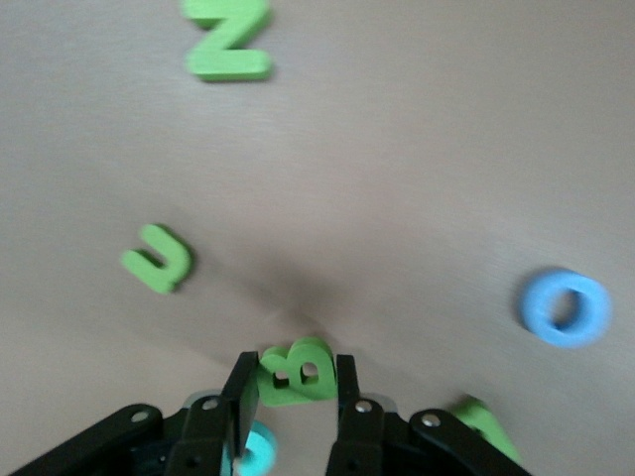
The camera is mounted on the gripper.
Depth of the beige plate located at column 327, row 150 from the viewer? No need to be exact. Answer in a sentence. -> I can't tell, because I don't see any beige plate.
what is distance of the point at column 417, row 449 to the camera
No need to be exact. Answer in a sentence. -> It's about 105 millimeters away.
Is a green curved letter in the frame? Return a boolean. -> true
